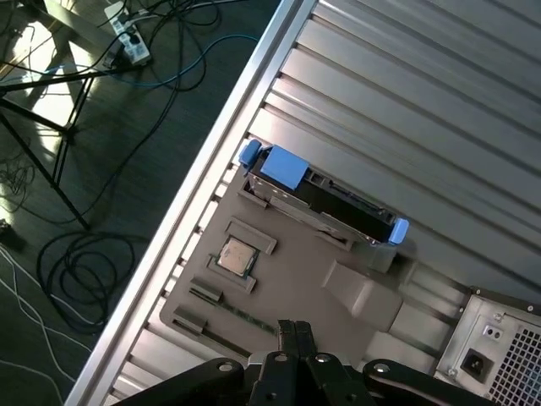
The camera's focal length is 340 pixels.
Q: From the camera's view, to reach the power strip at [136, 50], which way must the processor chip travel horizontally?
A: Left
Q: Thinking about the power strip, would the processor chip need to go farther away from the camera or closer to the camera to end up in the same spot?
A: Farther
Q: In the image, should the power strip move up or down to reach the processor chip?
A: Down
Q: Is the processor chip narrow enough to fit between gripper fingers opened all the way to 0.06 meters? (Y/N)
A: Y
